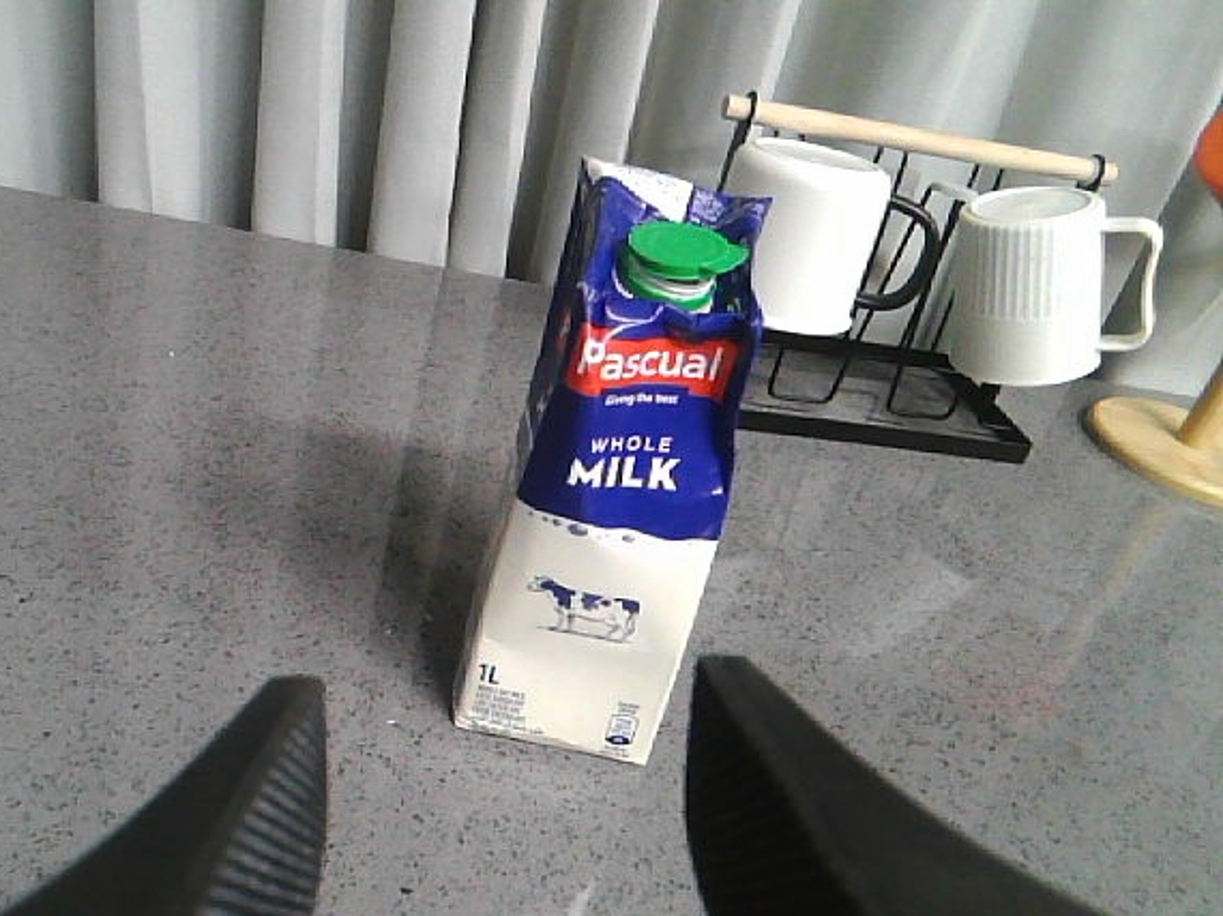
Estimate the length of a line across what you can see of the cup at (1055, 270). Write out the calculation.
Actual size ~ 11.1 cm
Opposite edges: (1043, 382), (1064, 188)
Size in the image = sqrt((1064 - 1043)**2 + (382 - 188)**2) = 195 px
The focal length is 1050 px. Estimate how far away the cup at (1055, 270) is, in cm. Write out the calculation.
Distance from the camera = focal length * actual size / size in the image = 1050 * 11.1 / 195 = 59.8 cm
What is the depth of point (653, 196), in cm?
33.7
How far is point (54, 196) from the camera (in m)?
0.741
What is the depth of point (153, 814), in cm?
8.6
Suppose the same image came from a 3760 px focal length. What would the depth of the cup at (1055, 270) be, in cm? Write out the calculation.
Distance from the camera = focal length * actual size / size in the image = 3760 * 11.1 / 195 = 214.0 cm
